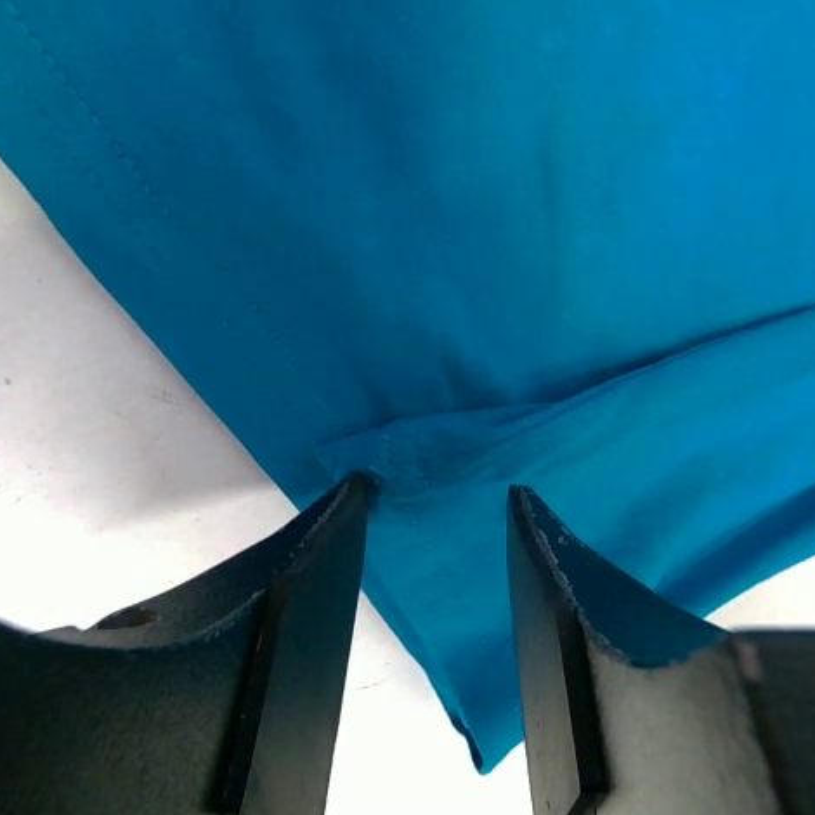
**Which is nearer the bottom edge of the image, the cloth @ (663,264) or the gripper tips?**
The gripper tips.

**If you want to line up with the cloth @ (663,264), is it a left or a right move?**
Right.

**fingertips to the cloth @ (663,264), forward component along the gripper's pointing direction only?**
4.5 centimetres.

